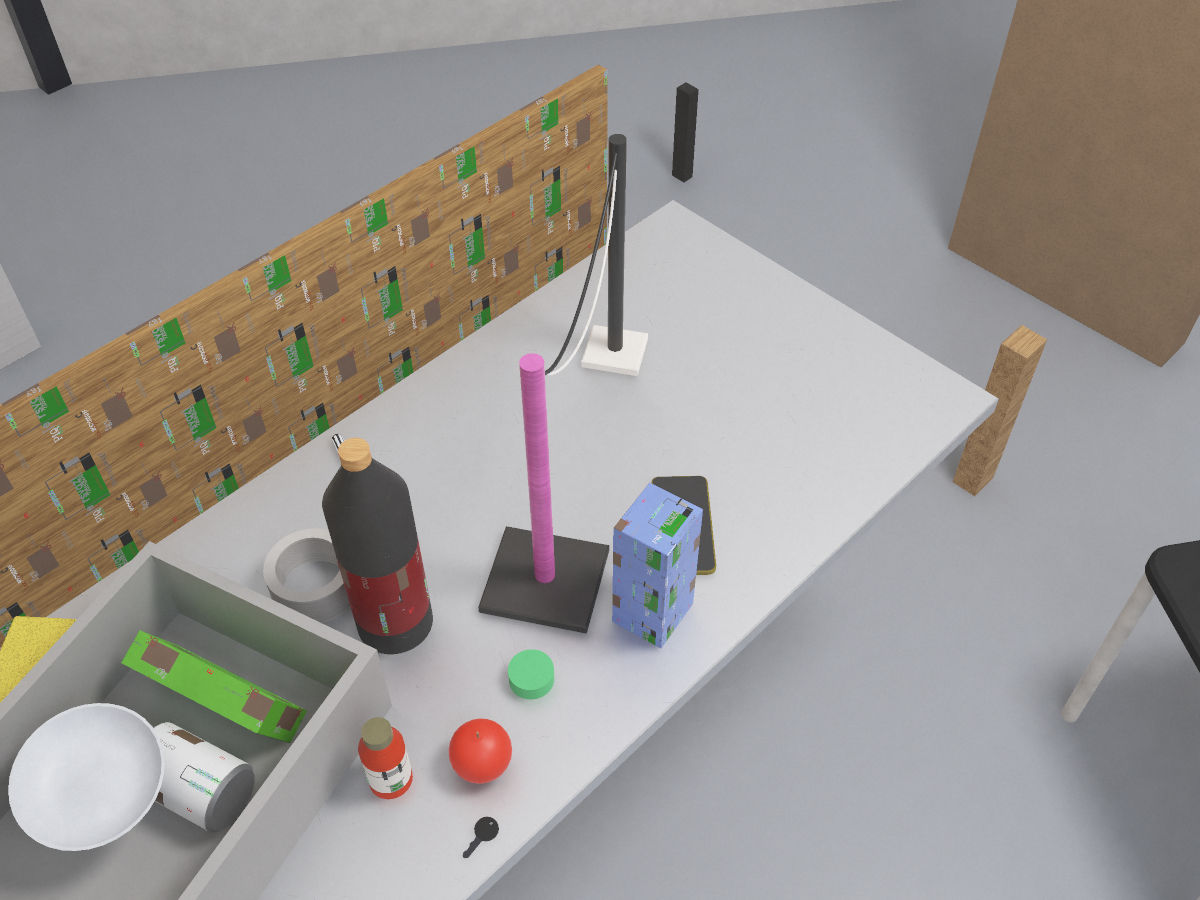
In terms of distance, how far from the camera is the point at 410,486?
1.559 metres

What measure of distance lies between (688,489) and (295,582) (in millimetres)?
492

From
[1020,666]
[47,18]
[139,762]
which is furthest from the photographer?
[47,18]

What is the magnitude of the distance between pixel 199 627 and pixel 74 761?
0.225 m

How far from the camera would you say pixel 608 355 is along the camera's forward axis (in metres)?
1.686

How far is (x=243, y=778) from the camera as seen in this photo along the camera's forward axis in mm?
1252

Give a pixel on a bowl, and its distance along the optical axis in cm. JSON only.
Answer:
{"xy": [86, 777], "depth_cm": 122.9}

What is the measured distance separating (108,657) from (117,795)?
17.7cm

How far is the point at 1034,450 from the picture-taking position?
8.209 feet

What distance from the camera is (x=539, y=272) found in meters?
2.047

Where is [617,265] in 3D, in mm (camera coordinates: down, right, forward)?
(-235, 22, 1570)

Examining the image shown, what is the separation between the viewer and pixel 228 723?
1344mm

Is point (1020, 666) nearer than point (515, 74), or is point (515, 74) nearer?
point (1020, 666)

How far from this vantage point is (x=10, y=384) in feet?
8.602

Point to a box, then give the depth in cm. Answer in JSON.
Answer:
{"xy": [214, 687], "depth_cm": 127.5}

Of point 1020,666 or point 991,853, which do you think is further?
point 1020,666

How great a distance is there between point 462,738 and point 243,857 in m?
0.240

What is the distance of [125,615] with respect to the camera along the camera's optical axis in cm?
134.3

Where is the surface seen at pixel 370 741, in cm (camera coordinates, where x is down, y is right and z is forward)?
(28.8, -22.6, 121.6)
